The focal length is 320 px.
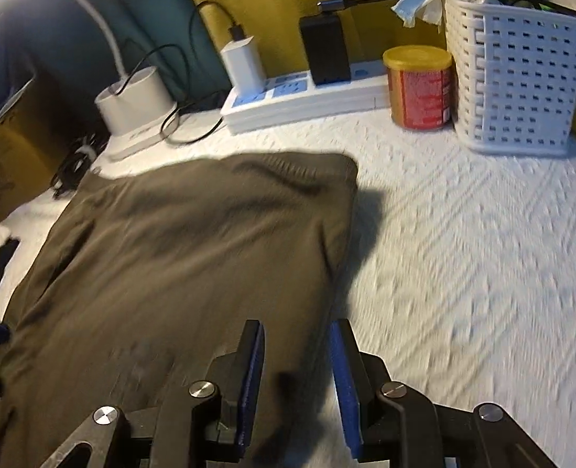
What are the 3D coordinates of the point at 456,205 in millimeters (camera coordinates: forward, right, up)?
(184, 106, 19)

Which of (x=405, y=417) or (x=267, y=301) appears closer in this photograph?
(x=405, y=417)

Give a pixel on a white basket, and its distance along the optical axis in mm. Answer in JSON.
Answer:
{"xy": [515, 79], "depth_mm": 157}

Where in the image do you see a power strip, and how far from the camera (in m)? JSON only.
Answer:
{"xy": [300, 95], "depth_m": 0.281}

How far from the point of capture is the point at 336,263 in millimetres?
170

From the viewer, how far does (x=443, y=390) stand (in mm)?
118

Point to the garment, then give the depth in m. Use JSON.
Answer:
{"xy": [195, 268], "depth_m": 0.191}

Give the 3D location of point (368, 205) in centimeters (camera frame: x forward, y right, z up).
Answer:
(20.5, 5.2, 1.9)

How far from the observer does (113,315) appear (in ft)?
0.603

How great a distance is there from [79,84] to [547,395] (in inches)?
22.50

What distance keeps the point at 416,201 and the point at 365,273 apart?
63mm

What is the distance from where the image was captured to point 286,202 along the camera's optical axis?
19.9 cm

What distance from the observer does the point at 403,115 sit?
0.242 m

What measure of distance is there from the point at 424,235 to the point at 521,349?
86 millimetres

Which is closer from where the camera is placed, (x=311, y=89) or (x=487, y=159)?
(x=487, y=159)

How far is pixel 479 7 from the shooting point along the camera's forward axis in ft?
0.430

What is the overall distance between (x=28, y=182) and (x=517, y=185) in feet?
1.816

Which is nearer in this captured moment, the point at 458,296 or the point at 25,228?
the point at 458,296

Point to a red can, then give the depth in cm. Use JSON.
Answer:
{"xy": [421, 87], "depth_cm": 21.5}

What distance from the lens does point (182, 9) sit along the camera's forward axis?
0.283 metres

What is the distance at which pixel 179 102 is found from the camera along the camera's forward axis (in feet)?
1.284
